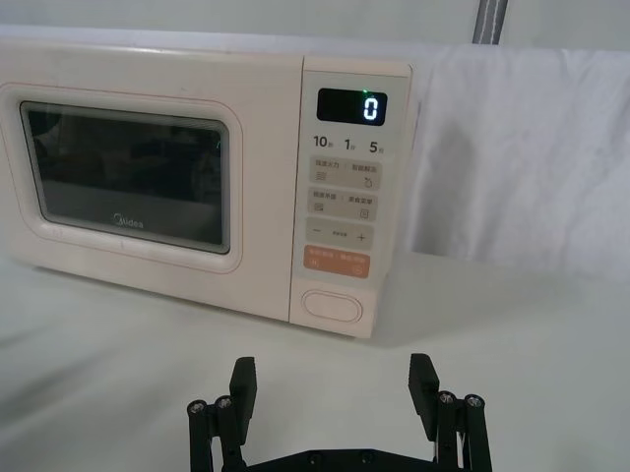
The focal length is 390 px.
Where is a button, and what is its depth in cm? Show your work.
Location: (334, 304)
Edges: (301, 300), (361, 311)
Size in the image = sqrt((361 - 301)**2 + (311 - 300)**2) = 61 px
Real size ~ 5.7 cm
Distance = focal length * real size / size in the image = 390 * 5.7 / 61 = 36.4 cm
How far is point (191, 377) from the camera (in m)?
0.322
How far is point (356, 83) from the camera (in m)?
0.285
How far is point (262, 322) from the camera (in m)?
0.399
